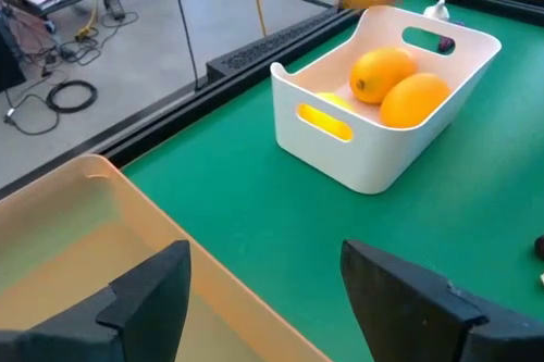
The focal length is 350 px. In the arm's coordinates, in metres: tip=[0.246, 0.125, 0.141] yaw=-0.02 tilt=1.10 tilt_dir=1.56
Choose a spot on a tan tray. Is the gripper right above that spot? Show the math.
Tan tray: at (13, 266)
Spot straight below the gripper: below the picture
Gap right in the picture ≈ -0.178 m
Gap up in the picture ≈ 0.081 m
Picture right, in the arm's axes = (cos(yaw), sin(yaw)) = (cos(-0.02), sin(-0.02)) = (1.000, -0.020)
Picture up, in the arm's axes = (-sin(yaw), cos(yaw)) = (0.020, 1.000)
Move = gap right · picture right + gap up · picture up = -0.178 · (1.000, -0.020) + 0.081 · (0.020, 1.000) = (-0.176, 0.085) m
New position = tip + move = (0.246, 0.125) + (-0.176, 0.085) = (0.070, 0.210) m
Distance to move = √((-0.176)² + 0.085²) = 0.195 m
Lined up (within 0.02 m)? 0.195 ≥ 0.02, so no
